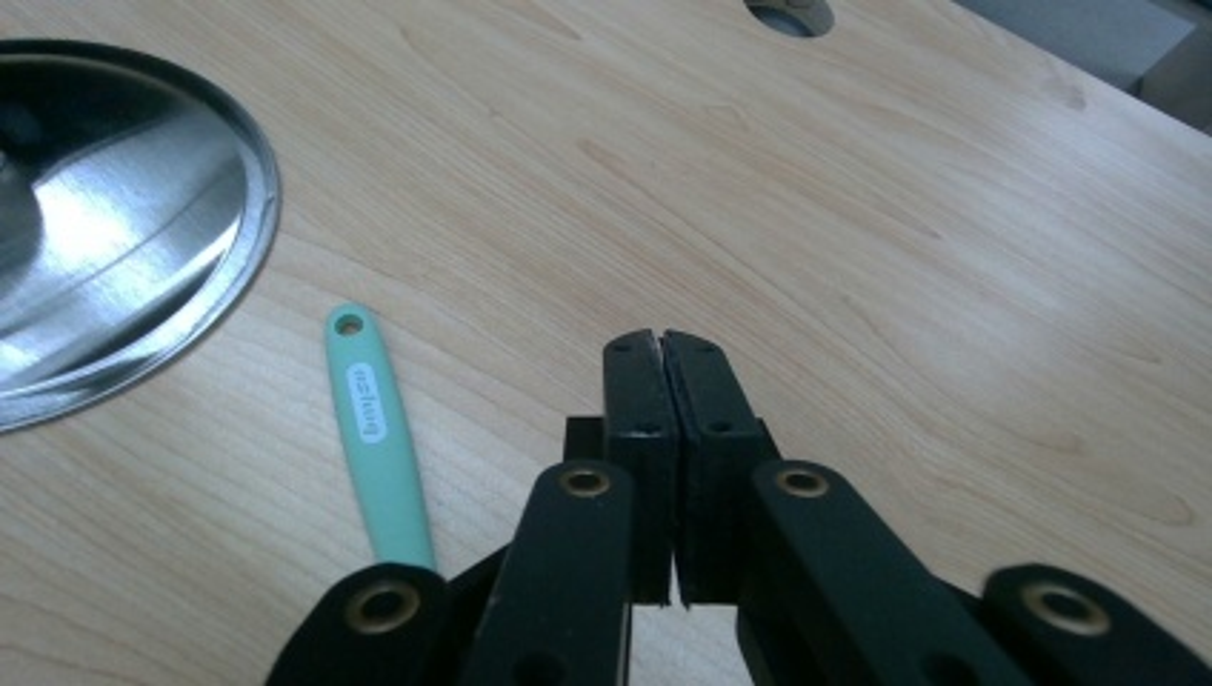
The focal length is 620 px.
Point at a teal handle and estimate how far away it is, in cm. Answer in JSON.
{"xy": [373, 421], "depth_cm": 16.9}
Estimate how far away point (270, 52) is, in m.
0.238
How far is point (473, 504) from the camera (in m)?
0.171
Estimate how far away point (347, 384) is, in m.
0.173
